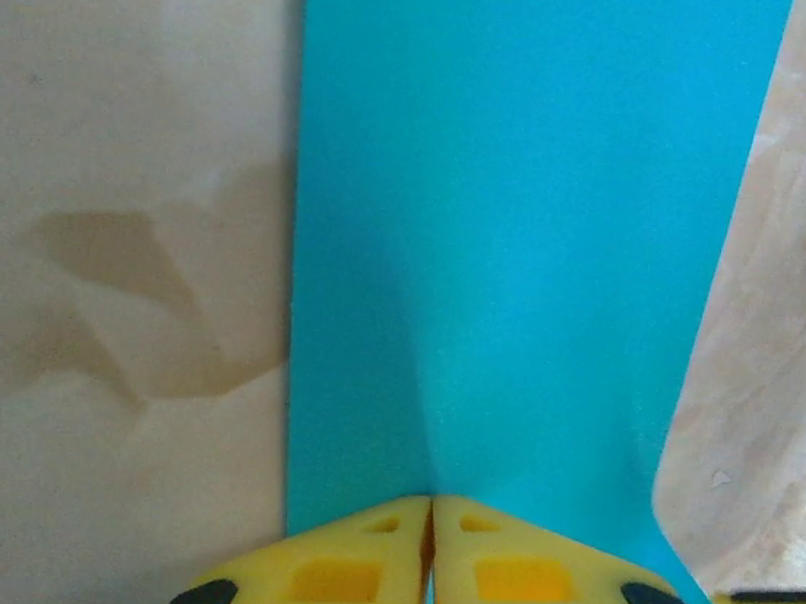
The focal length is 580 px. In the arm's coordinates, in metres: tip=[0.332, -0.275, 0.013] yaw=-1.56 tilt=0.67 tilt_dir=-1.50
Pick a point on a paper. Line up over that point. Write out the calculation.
Paper: pixel (533, 220)
Spot straight below the gripper: (425, 521)
Gap right in the image ≈ 0.020 m
Gap up in the image ≈ 0.048 m
Image right, in the arm's axes = (cos(yaw), sin(yaw)) = (cos(-1.56), sin(-1.56)) = (0.011, -1.000)
Image up, in the arm's axes = (-sin(yaw), cos(yaw)) = (1.000, 0.011)
Move = gap right × image right + gap up × image up = 0.020 × (0.011, -1.000) + 0.048 × (1.000, 0.011) = (0.048, -0.019) m
New position = tip + move = (0.332, -0.275) + (0.048, -0.019) = (0.380, -0.294) m
Distance to move = √(0.048² + (-0.019)²) = 0.052 m
Already lined up (within 0.02 m)? 0.052 ≥ 0.02, so no
